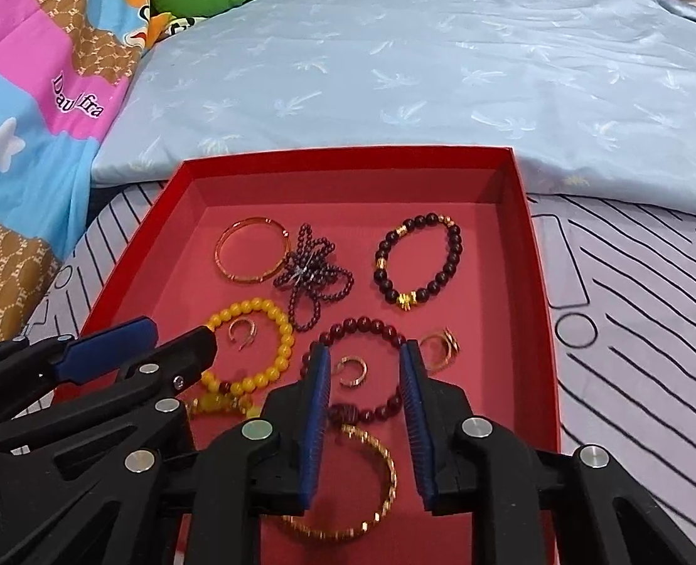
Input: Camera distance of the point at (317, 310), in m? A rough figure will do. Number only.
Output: 0.23
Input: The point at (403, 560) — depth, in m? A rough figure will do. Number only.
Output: 0.14
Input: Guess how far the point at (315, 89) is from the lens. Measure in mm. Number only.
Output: 332
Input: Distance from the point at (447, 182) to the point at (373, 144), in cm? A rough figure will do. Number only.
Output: 6
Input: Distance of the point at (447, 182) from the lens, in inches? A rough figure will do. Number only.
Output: 10
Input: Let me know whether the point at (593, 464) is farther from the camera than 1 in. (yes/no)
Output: Yes
